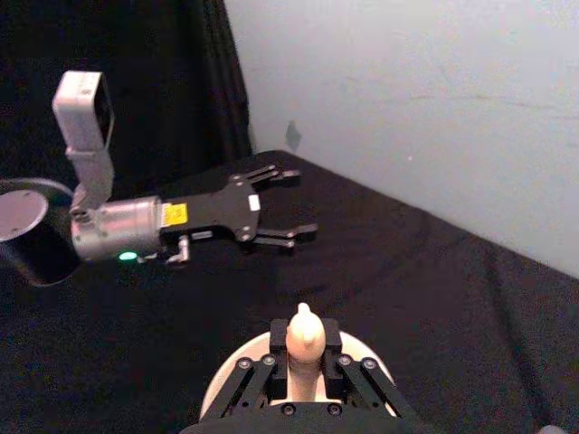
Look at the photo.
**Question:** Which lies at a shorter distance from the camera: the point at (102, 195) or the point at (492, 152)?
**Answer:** The point at (102, 195)

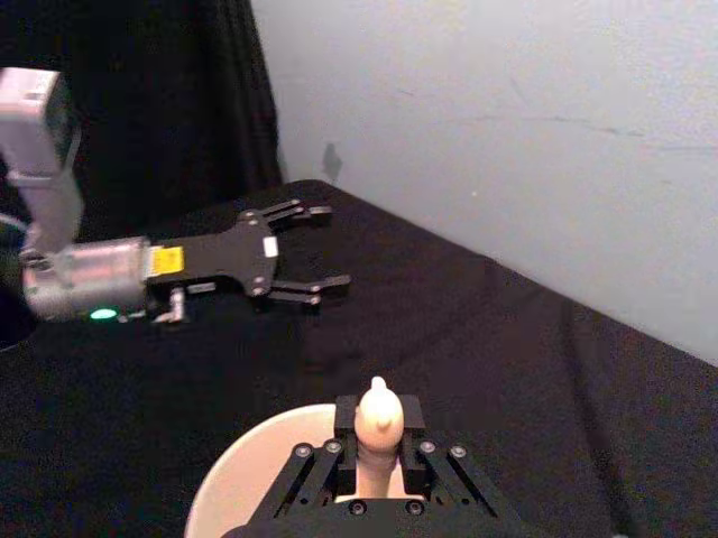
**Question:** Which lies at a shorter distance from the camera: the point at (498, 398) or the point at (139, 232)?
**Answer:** The point at (498, 398)

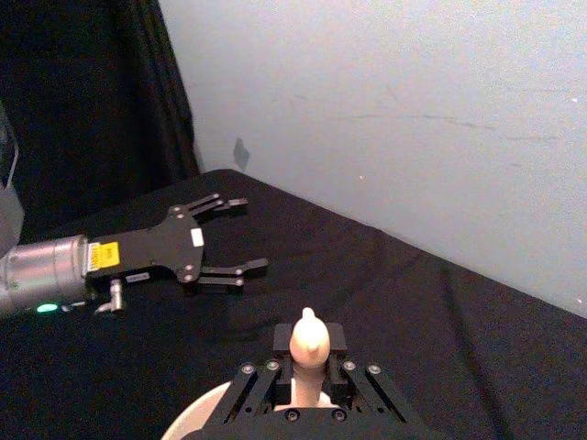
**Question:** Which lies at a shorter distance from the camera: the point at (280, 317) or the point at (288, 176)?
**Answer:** The point at (280, 317)

